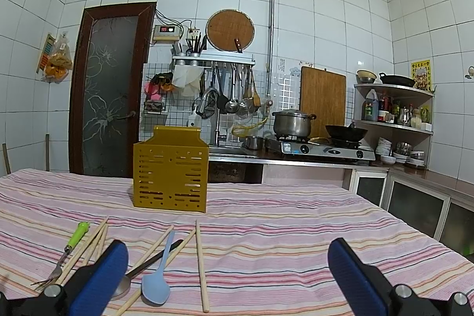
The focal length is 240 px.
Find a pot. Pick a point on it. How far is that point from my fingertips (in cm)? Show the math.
Where the fingertips would meet: at (228, 235), depth ≈ 12.9 cm
Pot: at (291, 124), depth ≈ 142.0 cm
Ahead = object depth - fingertip depth = 142.0 - 12.9 = 129.1 cm
Right of the fingertips ≈ 39.5 cm
Down from the fingertips ≈ -31.2 cm
Straight-line distance = sqrt(ahead^2 + right^2 + down^2) = sqrt(129.1^2 + 39.5^2 + (-31.2)^2) = 138.6 cm
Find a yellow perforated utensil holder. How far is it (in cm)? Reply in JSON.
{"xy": [170, 177], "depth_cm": 46.4}
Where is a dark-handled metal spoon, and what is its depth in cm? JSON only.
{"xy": [148, 265], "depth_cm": 27.1}
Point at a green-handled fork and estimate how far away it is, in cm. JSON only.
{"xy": [69, 249], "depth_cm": 26.9}
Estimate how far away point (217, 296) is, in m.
0.230
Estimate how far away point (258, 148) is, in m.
1.688
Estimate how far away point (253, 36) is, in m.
1.650
